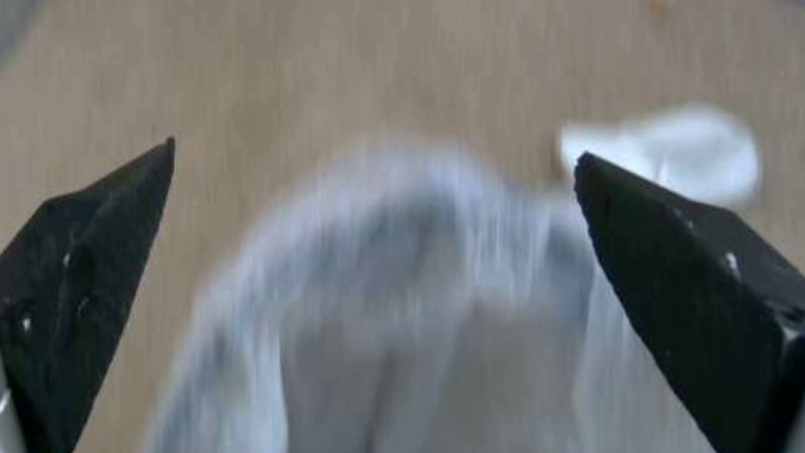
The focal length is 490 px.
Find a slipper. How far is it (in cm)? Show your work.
Pixel: (695, 151)
Edge pixels: (561, 130), (761, 162)
Size in the image = sqrt((761 - 561)^2 + (162 - 130)^2) = 203 px
Actual size: about 23.1 cm
Distance = focal length * actual size / size in the image = 490 * 23.1 / 203 = 55.8 cm
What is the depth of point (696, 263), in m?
0.09
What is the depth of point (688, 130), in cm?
57.2
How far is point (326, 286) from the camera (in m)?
0.19
